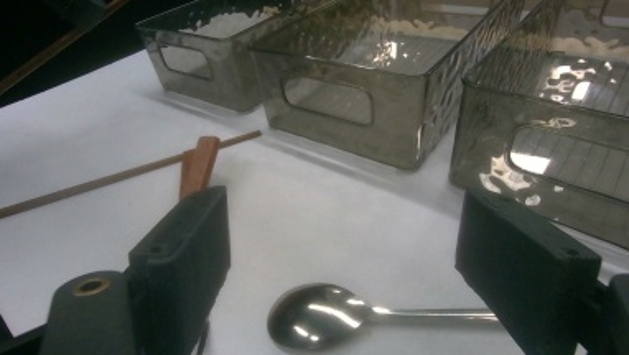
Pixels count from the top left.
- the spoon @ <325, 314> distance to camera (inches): 7.4
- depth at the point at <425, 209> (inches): 9.4
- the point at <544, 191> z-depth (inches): 8.1
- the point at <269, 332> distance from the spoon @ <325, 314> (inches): 1.2
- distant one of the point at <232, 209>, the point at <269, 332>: point at <232, 209>
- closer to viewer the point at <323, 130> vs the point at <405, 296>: point at <405, 296>
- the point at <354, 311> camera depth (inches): 7.4
